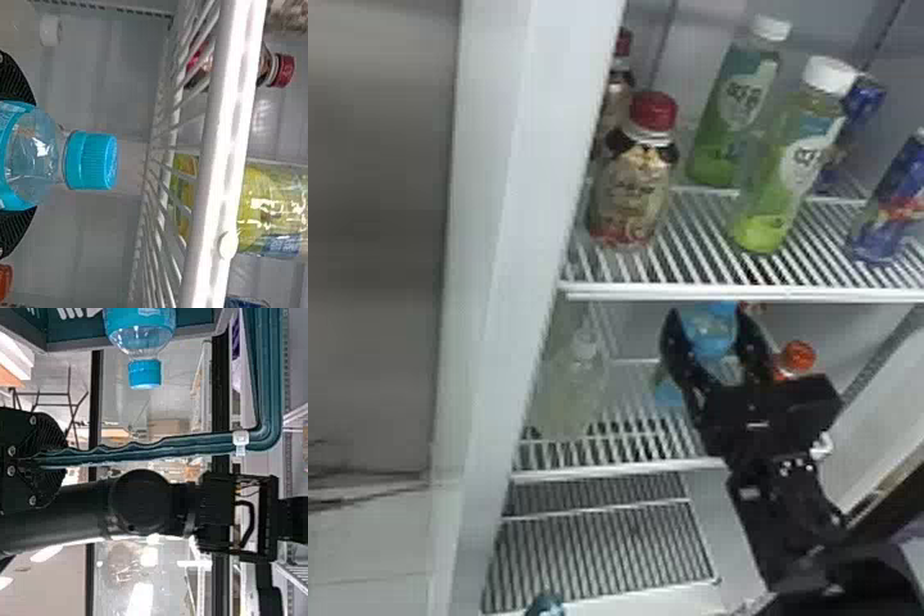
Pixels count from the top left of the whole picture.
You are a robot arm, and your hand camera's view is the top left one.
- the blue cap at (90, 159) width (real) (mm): 30
